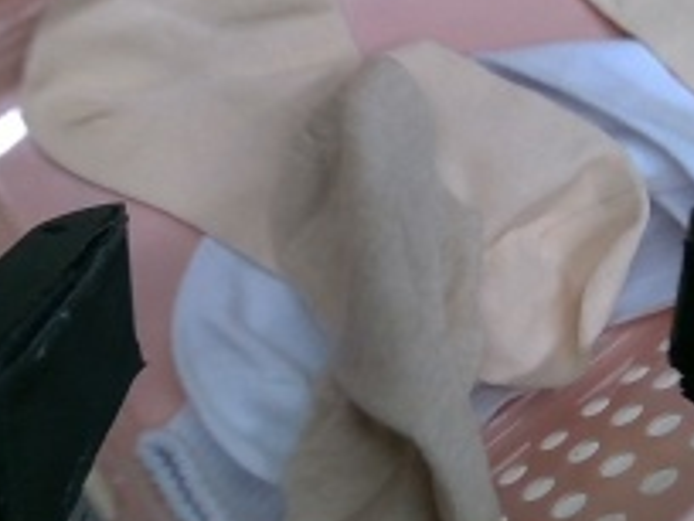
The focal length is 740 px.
Q1. For this image, is the beige sock at (420, 226) less than 30 cm away from the camera?
A1. Yes.

Q2. Find the real distance, not the image one, between point (1, 335) and the beige sock at (420, 226). Report lengths in centimeters. Use a full sentence.
A2. Between point (1, 335) and the beige sock at (420, 226), the distance is 11 cm.

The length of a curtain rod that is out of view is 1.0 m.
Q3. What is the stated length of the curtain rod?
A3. 1.0 m

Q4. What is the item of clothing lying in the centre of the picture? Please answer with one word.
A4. Sock

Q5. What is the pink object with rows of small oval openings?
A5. A perforated plastic basket

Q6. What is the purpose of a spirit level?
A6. A spirit level is used to check whether a surface is perfectly horizontal or vertical.

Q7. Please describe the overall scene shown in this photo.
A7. Several beige and pale bluish-white fabric items, including socks, lie loosely piled in a pink plastic container with a perforated section. Black gripper parts are visible at the left and right edges, and the image is somewhat blurry.

